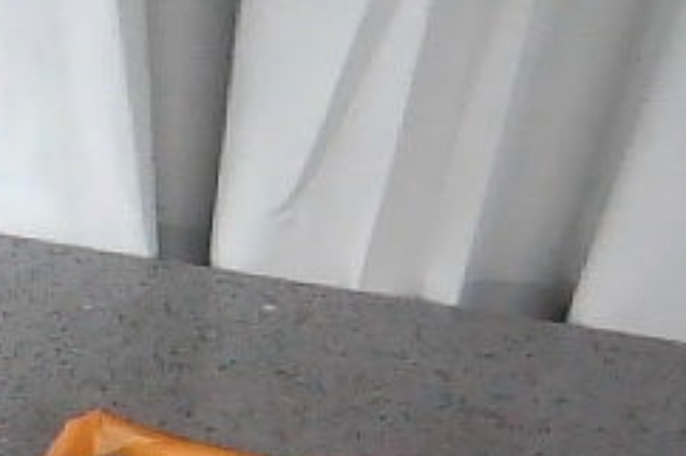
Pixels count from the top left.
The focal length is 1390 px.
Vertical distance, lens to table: 52 centimetres
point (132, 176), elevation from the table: 6 centimetres
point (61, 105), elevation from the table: 9 centimetres
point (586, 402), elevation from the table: 0 centimetres
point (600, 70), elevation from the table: 14 centimetres
